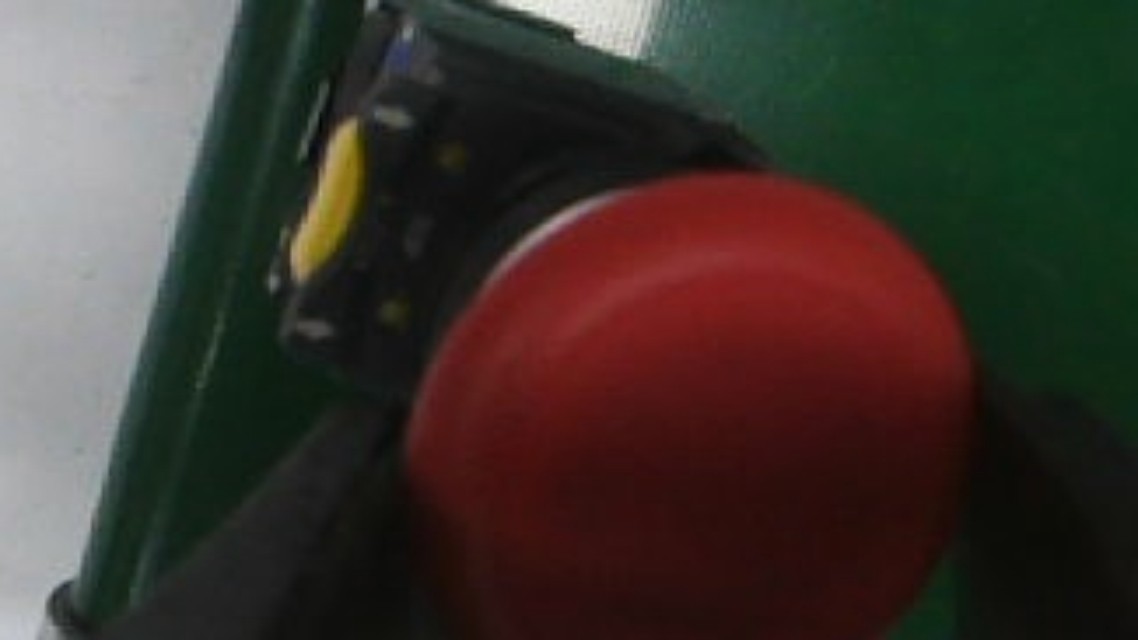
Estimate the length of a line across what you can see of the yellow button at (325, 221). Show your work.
Actual span ≈ 1.4 cm
Edges: (304, 280), (360, 130)
Span in the image = √((360 − 304)² + (280 − 130)²) = 160 px
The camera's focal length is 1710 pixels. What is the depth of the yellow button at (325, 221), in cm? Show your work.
Distance = focal length × actual span / span in the image = 1710 × 1.4 / 160 = 15.0 cm
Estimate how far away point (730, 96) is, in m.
0.206
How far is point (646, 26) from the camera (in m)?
0.201
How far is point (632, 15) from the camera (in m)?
0.200
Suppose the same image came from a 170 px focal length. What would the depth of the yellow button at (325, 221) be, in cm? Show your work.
Distance = focal length × actual span / span in the image = 170 × 1.4 / 160 = 1.5 cm
